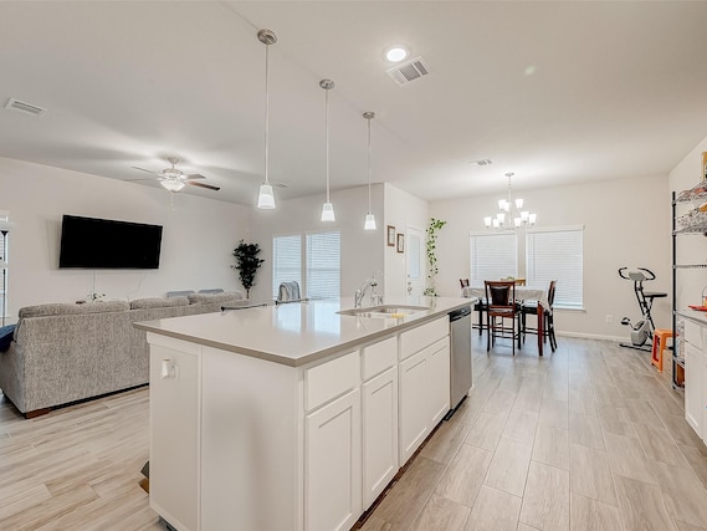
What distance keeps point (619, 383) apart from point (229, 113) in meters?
4.83

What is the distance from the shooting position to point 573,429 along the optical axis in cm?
262

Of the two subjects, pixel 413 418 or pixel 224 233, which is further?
pixel 224 233

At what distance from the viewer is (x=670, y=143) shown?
159 inches

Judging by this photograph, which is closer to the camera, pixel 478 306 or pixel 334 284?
pixel 478 306

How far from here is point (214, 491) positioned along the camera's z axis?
4.54 ft

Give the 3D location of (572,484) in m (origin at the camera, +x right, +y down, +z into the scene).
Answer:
(1.25, 1.26, 1.97)

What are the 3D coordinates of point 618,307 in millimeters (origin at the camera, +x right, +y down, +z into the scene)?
(4328, 693, 5627)

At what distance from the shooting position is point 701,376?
227cm

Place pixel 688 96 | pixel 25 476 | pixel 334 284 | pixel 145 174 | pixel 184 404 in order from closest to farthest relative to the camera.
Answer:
1. pixel 184 404
2. pixel 25 476
3. pixel 688 96
4. pixel 145 174
5. pixel 334 284

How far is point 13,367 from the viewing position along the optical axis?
279 cm

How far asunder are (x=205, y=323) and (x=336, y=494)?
104 cm

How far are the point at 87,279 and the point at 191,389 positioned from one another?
508cm

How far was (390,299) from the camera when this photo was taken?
348 centimetres

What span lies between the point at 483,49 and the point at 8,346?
4.55 metres

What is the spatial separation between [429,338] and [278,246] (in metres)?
5.40

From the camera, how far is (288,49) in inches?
87.4

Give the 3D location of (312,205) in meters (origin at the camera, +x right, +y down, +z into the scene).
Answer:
(-0.84, -1.20, 6.64)

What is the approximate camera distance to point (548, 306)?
5.01 meters

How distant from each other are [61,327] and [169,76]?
230 centimetres

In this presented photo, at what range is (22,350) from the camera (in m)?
2.62

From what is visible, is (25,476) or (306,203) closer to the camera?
(25,476)

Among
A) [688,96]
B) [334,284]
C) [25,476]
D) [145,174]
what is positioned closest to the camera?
[25,476]
